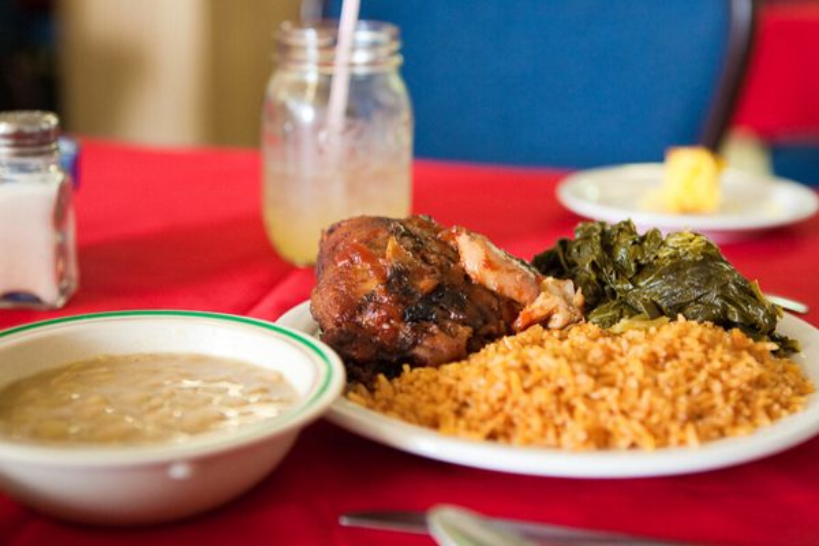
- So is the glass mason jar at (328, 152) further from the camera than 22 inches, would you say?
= Yes
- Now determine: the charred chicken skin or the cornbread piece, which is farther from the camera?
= cornbread piece
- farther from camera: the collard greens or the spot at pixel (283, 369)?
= collard greens
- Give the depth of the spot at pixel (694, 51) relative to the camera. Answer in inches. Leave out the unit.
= 49.3
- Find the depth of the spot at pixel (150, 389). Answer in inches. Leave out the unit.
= 24.1
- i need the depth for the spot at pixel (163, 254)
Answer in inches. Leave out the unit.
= 34.3
